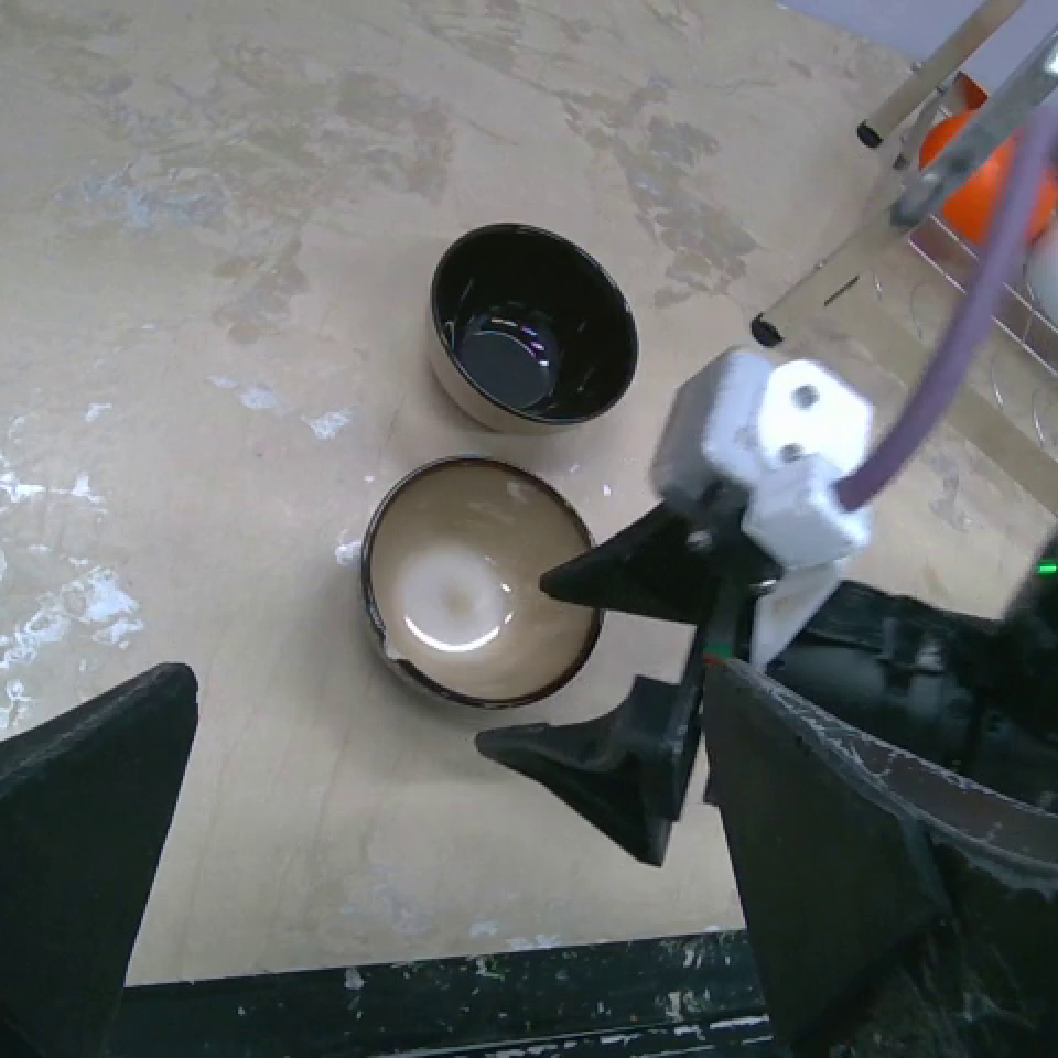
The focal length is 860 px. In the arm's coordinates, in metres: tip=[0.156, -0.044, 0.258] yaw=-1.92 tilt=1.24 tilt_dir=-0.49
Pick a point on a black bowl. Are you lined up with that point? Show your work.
Black bowl: at (536, 329)
Where the gripper would land if it went straight down: (258, 800)
Gap right in the image ≈ 0.123 m
Gap up in the image ≈ 0.250 m
Image right, in the arm's axes = (cos(yaw), sin(yaw)) = (cos(-1.92), sin(-1.92)) = (-0.342, -0.940)
Image up, in the arm's axes = (-sin(yaw), cos(yaw)) = (0.940, -0.342)
Move = gap right × image right + gap up × image up = 0.123 × (-0.342, -0.940) + 0.250 × (0.940, -0.342) = (0.193, -0.201) m
New position = tip + move = (0.156, -0.044) + (0.193, -0.201) = (0.349, -0.245) m
Distance to move = √(0.193² + (-0.201)²) = 0.279 m
Lined up (within 0.02 m)? 0.279 ≥ 0.02, so no
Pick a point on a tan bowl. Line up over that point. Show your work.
Tan bowl: at (463, 541)
Where the gripper would land if it went straight down: (258, 800)
Gap right in the image ≈ 0.084 m
Gap up in the image ≈ 0.121 m
Image right, in the arm's axes = (cos(yaw), sin(yaw)) = (cos(-1.92), sin(-1.92)) = (-0.342, -0.940)
Image up, in the arm's axes = (-sin(yaw), cos(yaw)) = (0.940, -0.342)
Move = gap right × image right + gap up × image up = 0.084 × (-0.342, -0.940) + 0.121 × (0.940, -0.342) = (0.085, -0.120) m
New position = tip + move = (0.156, -0.044) + (0.085, -0.120) = (0.241, -0.164) m
Distance to move = √(0.085² + (-0.120)²) = 0.147 m
Lined up before the move (within 0.02 m)? 0.147 ≥ 0.02, so no
